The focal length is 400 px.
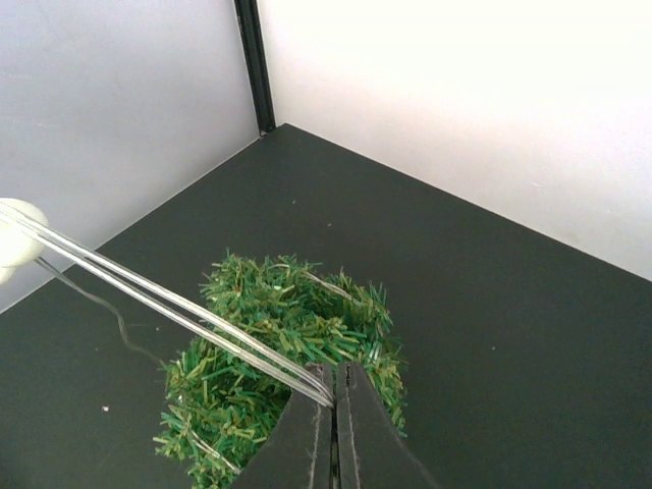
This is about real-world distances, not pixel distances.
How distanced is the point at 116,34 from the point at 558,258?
28.93 inches

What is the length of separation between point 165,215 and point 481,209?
54.3cm

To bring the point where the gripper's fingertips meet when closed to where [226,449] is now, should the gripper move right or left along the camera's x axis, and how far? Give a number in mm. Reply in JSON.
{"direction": "left", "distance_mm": 61}

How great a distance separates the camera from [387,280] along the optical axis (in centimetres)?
58.1

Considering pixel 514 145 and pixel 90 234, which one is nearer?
pixel 514 145

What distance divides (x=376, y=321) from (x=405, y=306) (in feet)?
0.95

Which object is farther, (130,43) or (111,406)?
(130,43)

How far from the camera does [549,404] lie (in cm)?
45.4

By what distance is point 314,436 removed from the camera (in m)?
0.07

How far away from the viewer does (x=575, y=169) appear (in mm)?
531

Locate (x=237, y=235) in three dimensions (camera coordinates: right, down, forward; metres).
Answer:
(-0.138, -0.016, 0.658)

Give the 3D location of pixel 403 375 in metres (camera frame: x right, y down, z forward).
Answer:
(0.100, 0.159, 0.487)

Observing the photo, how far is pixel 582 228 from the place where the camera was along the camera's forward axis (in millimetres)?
575

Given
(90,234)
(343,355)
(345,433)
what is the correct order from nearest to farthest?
(345,433)
(343,355)
(90,234)

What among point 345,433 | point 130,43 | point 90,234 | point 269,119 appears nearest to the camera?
point 345,433

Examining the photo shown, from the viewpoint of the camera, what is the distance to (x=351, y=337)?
240 mm

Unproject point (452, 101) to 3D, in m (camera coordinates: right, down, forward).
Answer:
(0.193, -0.213, 0.586)

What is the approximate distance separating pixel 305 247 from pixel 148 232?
27.3 cm

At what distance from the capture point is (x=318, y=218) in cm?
67.2

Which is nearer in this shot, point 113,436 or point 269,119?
point 113,436

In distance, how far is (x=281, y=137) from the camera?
838 mm

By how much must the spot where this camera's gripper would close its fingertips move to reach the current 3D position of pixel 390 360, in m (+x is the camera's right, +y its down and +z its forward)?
(0.040, 0.038, 0.154)

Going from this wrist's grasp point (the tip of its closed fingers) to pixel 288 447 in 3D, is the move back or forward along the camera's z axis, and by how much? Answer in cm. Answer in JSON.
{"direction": "back", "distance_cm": 3.6}

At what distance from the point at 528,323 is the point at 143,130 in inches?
26.54

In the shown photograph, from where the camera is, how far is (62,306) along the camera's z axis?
585mm

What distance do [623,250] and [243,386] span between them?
561 mm

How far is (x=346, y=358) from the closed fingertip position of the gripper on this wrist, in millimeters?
147
